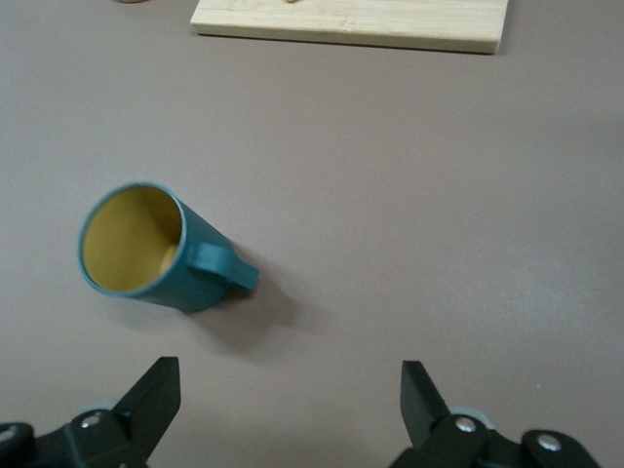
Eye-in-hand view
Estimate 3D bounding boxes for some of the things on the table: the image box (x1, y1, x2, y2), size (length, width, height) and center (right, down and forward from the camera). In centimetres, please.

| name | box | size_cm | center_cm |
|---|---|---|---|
| blue mug | [79, 182, 258, 311] | [10.5, 8.0, 9.4] | [-10.4, 2.4, 29.3] |

